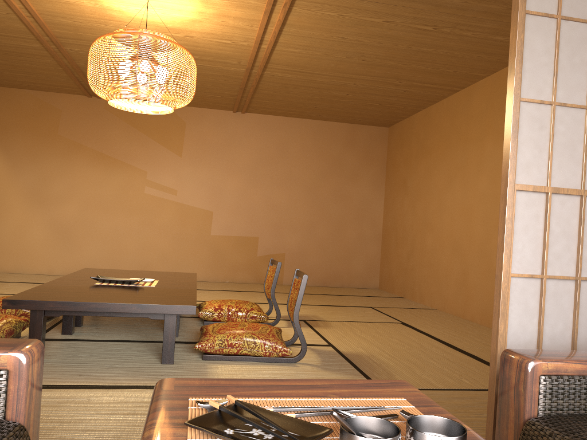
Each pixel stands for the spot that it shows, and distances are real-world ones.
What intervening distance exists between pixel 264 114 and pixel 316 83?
1860 mm

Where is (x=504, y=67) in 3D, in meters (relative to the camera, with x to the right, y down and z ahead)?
(2.02, -1.56, 4.88)

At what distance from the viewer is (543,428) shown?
3.81ft

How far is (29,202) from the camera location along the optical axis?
6.91 meters

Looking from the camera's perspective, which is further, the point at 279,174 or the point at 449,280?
the point at 279,174

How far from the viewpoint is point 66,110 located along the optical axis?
22.9 feet

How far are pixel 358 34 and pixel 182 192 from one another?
385 centimetres

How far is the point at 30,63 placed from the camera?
5711 mm

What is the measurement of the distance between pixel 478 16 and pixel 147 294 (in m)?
3.12

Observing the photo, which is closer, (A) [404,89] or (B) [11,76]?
(A) [404,89]

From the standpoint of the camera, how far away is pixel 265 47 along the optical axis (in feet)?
15.6

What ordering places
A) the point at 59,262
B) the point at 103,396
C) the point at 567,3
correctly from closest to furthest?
the point at 103,396, the point at 567,3, the point at 59,262

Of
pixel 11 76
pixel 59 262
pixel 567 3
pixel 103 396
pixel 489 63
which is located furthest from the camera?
pixel 59 262

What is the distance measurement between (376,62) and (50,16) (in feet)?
9.68

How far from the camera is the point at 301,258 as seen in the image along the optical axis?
7620 mm

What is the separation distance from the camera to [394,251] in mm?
7307

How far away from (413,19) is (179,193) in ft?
14.3

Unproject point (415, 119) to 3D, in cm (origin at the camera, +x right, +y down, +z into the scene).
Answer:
(165, -150, 688)

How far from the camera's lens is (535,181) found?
2793mm

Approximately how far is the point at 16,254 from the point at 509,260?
6.86 m

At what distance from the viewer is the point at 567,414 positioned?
126 cm

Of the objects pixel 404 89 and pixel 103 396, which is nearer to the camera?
pixel 103 396

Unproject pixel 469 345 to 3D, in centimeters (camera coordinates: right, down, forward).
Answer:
(138, 90, 399)
